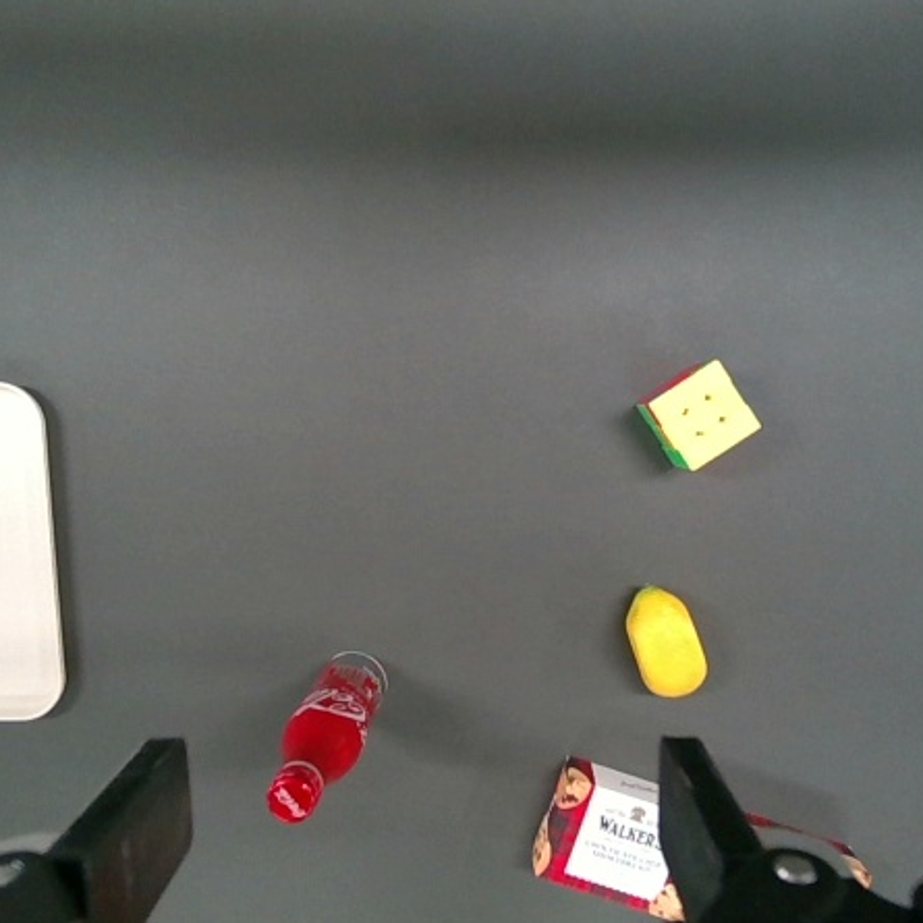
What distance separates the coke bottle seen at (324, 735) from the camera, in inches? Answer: The coke bottle seen at (324, 735) sits about 19.7 in away.
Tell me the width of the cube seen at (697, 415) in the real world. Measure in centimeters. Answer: I'd estimate 6.3 cm.
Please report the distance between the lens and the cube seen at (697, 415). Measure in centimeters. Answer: Roughly 54.8 cm from the viewpoint.
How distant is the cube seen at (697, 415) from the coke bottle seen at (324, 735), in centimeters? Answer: It comes to 32.4 cm.
